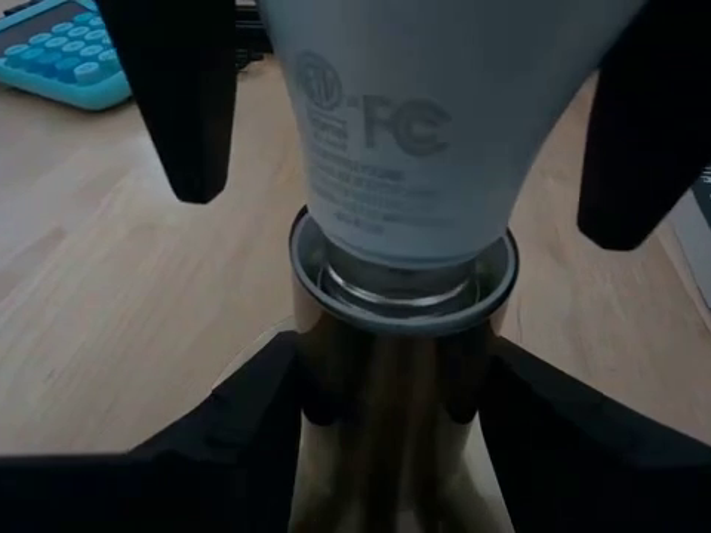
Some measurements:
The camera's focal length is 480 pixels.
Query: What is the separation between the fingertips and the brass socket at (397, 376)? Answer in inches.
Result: ~1.2 inches
